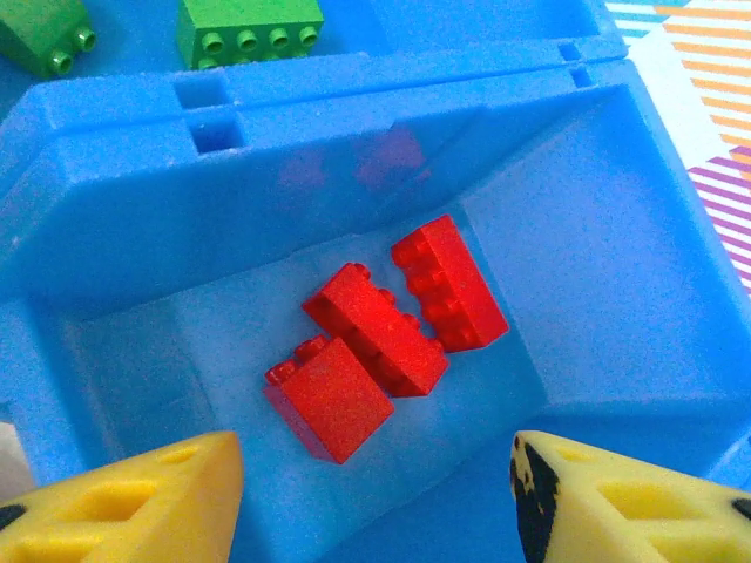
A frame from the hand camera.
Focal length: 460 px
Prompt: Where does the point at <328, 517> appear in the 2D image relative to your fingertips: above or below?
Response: Below

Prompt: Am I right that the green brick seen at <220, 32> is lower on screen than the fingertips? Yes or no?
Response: No

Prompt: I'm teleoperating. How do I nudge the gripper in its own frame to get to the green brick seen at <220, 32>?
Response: Left by 2.7 in, up by 3.2 in and forward by 6.2 in

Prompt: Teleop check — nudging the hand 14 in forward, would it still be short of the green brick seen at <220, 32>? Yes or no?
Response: No

